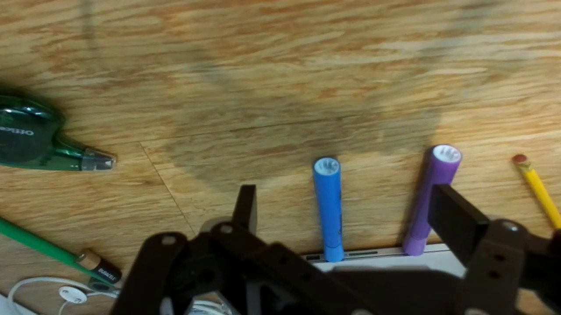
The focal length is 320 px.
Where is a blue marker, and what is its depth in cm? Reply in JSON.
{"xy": [327, 206], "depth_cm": 22.8}
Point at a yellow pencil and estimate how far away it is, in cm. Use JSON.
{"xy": [541, 192], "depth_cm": 23.7}
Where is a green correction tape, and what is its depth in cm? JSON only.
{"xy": [26, 135], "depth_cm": 18.4}
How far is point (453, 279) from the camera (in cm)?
9.2
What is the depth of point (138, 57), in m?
0.171
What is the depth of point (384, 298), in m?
0.085
